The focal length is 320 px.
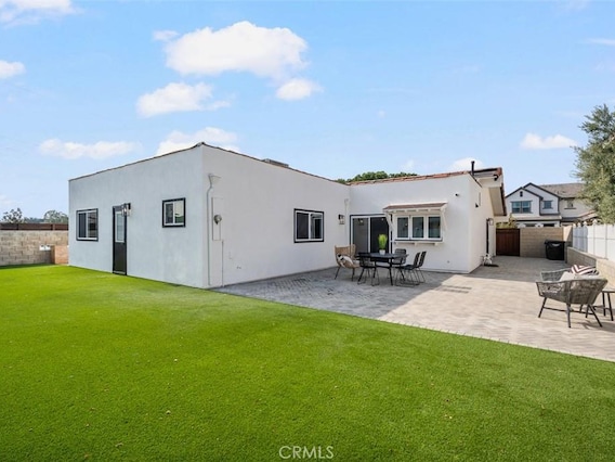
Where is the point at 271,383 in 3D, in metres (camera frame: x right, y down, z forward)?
(-0.36, 1.51, 3.23)

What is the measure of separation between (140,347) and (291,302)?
11.4 ft

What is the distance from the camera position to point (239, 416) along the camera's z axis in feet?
8.58

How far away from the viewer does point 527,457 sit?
221cm

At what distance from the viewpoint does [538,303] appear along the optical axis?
7.07 metres

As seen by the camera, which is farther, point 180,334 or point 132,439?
point 180,334

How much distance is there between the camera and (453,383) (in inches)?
129

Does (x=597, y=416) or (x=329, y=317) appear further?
(x=329, y=317)

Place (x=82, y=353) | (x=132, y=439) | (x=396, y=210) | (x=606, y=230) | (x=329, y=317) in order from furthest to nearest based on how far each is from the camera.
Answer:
(x=396, y=210) → (x=606, y=230) → (x=329, y=317) → (x=82, y=353) → (x=132, y=439)

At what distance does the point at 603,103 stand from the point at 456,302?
653 inches

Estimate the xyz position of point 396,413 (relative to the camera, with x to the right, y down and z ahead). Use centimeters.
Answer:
(74, 151, 270)

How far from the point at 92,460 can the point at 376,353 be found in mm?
3029

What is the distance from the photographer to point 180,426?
2.47m

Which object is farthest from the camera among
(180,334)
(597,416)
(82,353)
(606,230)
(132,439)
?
(606,230)

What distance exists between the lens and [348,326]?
17.2ft

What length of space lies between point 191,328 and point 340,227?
34.0 ft

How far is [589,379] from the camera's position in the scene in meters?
3.41

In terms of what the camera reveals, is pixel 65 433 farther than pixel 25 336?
No

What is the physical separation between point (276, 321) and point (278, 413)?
9.45ft

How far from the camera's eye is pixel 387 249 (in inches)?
566

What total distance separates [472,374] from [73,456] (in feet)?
11.7

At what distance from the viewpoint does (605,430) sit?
254 centimetres

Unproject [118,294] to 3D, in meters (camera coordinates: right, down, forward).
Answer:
(-4.59, 1.54, 7.79)
